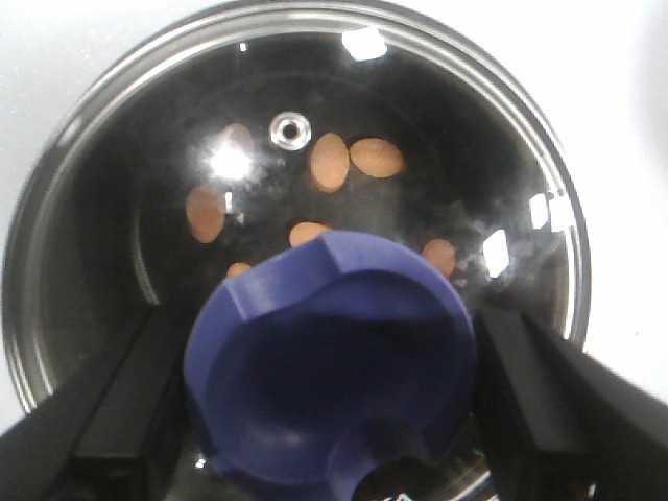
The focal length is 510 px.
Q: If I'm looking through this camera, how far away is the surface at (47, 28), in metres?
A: 0.216
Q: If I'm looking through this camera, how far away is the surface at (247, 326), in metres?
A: 0.086
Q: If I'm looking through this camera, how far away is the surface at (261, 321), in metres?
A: 0.087
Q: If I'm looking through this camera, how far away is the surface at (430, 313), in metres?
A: 0.091
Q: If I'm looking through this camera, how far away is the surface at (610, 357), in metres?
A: 0.275
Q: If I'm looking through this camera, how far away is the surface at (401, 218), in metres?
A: 0.238
